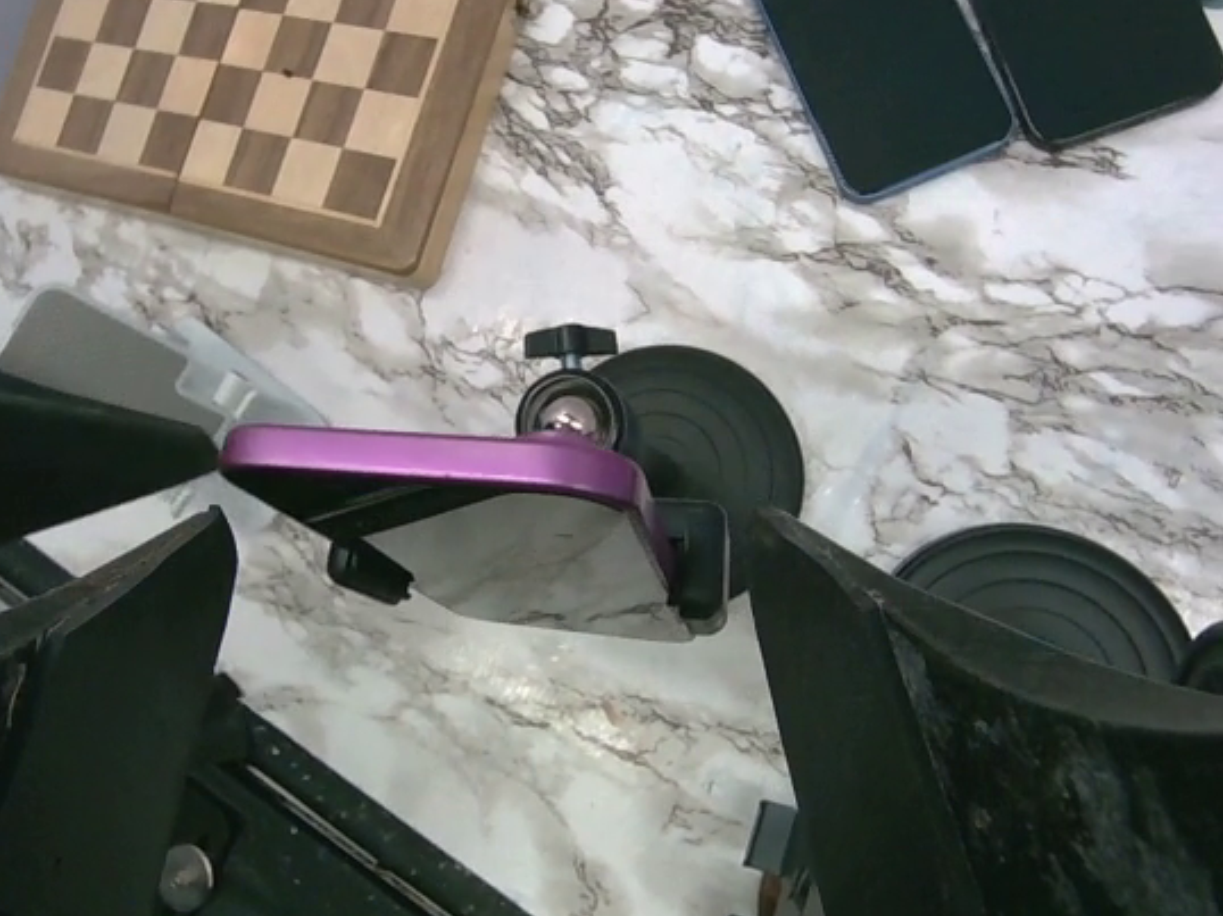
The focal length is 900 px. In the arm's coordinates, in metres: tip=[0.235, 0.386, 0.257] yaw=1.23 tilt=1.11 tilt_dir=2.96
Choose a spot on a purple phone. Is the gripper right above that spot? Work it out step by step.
Purple phone: at (535, 528)
Going straight down, the gripper lands at: (508, 540)
Error right in the picture ≈ 0.005 m
Error up in the picture ≈ 0.002 m
Picture right, in the arm's axes = (cos(yaw), sin(yaw)) = (cos(1.23), sin(1.23)) = (0.334, 0.942)
Picture up, in the arm's axes = (-sin(yaw), cos(yaw)) = (-0.942, 0.334)
Move = error right · picture right + error up · picture up = 0.005 · (0.334, 0.942) + 0.002 · (-0.942, 0.334) = (0.000, 0.005) m
New position = tip + move = (0.235, 0.386) + (0.000, 0.005) = (0.235, 0.391) m
Distance to move = √(0.000² + 0.005²) = 0.005 m
Lined up (within 0.02 m)? 0.005 < 0.02, so yes
